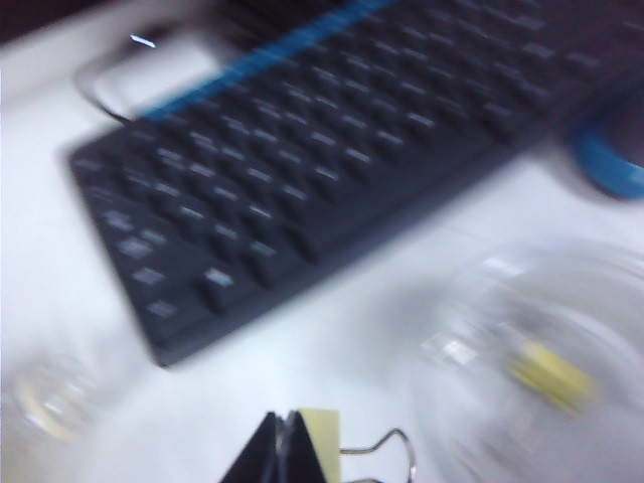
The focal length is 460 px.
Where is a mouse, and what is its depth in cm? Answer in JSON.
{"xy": [609, 136], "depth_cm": 21.6}
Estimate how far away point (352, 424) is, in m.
0.20
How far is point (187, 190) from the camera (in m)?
0.23
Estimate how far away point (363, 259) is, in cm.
22.4
